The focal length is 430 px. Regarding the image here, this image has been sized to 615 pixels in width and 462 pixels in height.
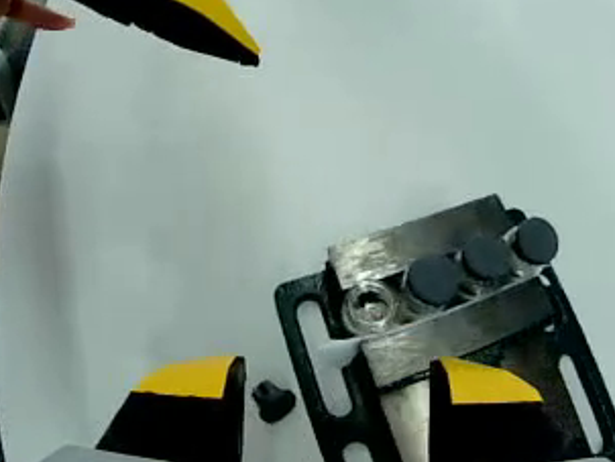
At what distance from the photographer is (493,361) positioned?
15.9cm

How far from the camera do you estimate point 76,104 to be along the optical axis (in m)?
0.280

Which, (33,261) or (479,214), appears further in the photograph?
(33,261)

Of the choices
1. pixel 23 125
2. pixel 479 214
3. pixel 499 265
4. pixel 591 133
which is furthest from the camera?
pixel 23 125

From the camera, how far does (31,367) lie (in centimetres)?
20.2

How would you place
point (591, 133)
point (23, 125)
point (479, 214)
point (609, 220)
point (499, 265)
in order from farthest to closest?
1. point (23, 125)
2. point (591, 133)
3. point (609, 220)
4. point (479, 214)
5. point (499, 265)

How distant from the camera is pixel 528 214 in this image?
0.218 meters

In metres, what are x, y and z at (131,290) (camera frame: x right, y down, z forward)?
(-0.095, 0.035, 0.219)

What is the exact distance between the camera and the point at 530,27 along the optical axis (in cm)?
28.0

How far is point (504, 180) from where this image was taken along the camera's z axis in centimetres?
22.8

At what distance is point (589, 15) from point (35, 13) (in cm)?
41.6

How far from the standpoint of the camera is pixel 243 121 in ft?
0.853

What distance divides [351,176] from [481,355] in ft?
0.406

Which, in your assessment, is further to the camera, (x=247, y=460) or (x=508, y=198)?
(x=508, y=198)

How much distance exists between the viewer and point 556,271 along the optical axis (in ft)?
0.669

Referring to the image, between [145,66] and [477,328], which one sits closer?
[477,328]

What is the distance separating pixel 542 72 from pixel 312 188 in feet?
0.617

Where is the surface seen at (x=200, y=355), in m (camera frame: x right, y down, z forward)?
(-0.052, 0.063, 0.204)

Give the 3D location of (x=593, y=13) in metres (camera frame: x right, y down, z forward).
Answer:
(0.258, -0.183, 0.285)

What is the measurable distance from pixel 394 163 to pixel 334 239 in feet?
0.187

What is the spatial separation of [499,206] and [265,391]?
13.2cm

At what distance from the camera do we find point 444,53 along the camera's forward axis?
0.894 feet

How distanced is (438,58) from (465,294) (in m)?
0.186
